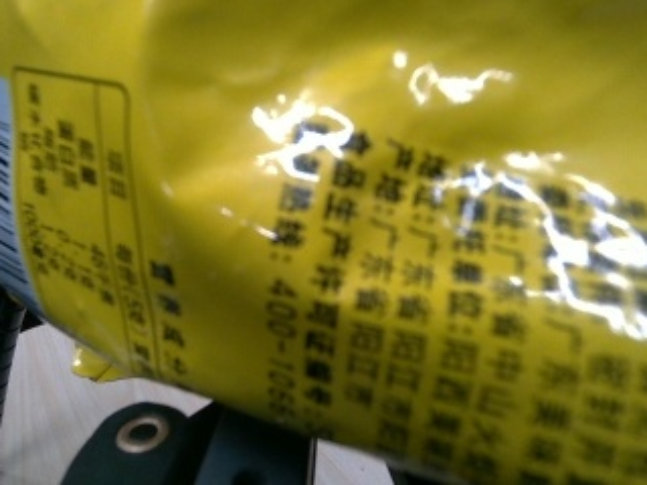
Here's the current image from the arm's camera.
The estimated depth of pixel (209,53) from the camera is 5.5 centimeters.
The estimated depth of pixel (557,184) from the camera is 5.5 centimeters.
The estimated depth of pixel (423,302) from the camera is 5.2 centimeters.
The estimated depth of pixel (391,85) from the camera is 5.5 centimeters.
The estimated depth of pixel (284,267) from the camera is 5.3 centimeters.
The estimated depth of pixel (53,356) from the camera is 30.2 centimeters.
